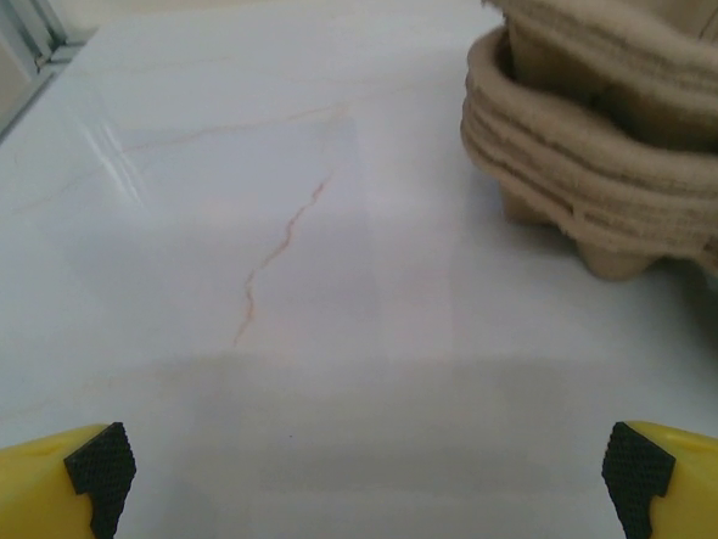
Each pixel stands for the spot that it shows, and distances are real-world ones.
the spot at pixel <553, 437> to the spot at pixel <499, 59> straight line	12.0 centimetres
sensor-to-spot at pixel <325, 320> distance	18.2 centimetres
nearer the camera, the spot at pixel <481, 184> or the spot at pixel <499, 59>	The spot at pixel <499, 59>
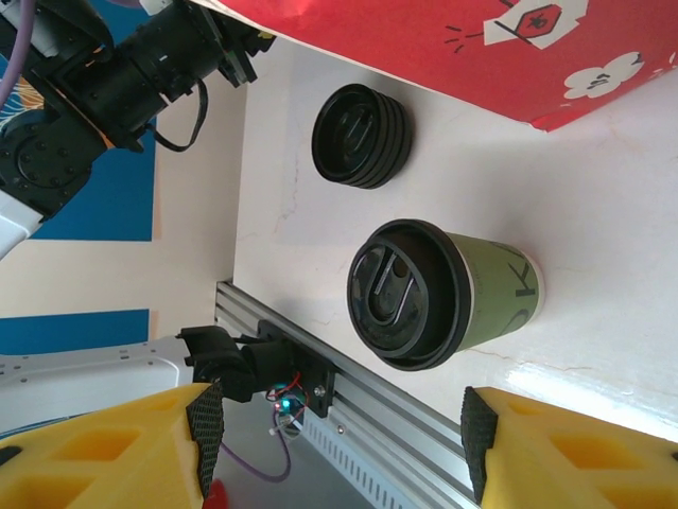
the spot at pixel <372, 401> to the spot at pixel <99, 51> straight line	39.5 centimetres
sensor-to-spot at pixel <606, 208> distance	25.4 centimetres
nearer the camera, the spot at pixel <372, 401> or the spot at pixel <230, 227>	The spot at pixel <372, 401>
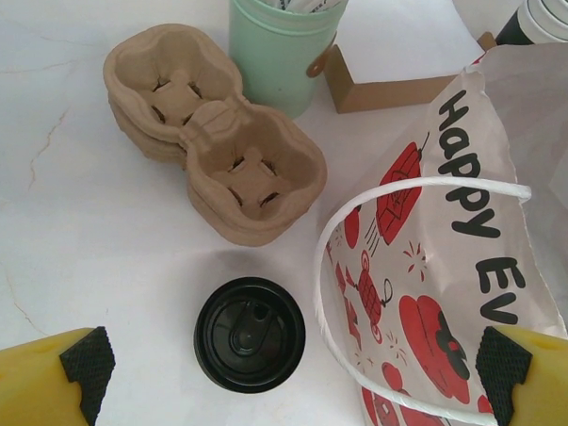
the spot at pixel <103, 265> to the spot at pixel <365, 207> straight line	25.3 centimetres
sensor-to-spot at pixel <442, 367> distance	18.6 centimetres
nearer the camera, the spot at pixel <103, 265> or the spot at pixel <365, 93>	The spot at pixel <103, 265>
